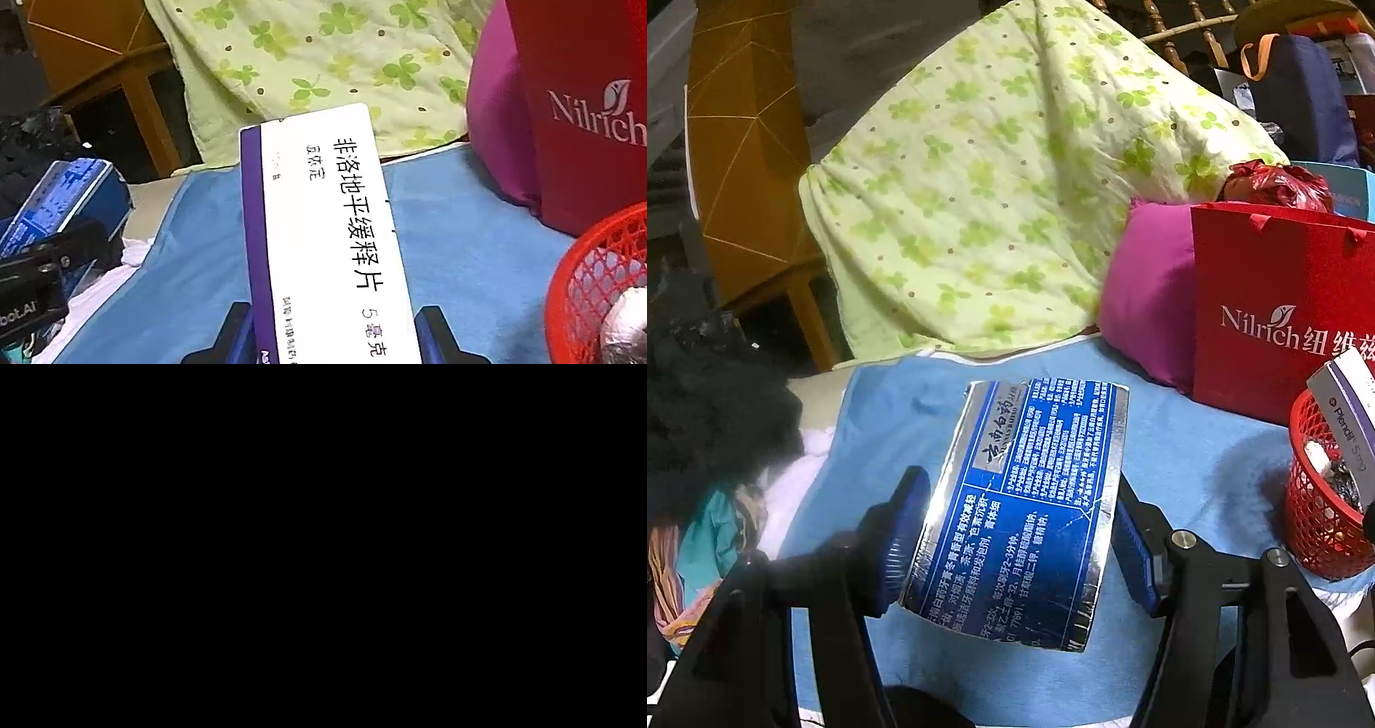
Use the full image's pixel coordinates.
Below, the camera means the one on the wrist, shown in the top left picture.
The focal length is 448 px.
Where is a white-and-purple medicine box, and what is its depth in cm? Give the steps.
Pixel: (339, 307)
Endpoints: (255, 337), (410, 304)
Size in the image = sqrt((410 - 255)^2 + (337 - 304)^2) = 158 px
True size ≈ 3.9 cm
Distance = focal length * true size / size in the image = 448 * 3.9 / 158 = 11.1 cm
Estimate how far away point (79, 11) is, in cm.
112.4
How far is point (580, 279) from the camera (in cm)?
26.3
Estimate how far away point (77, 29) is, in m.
1.151
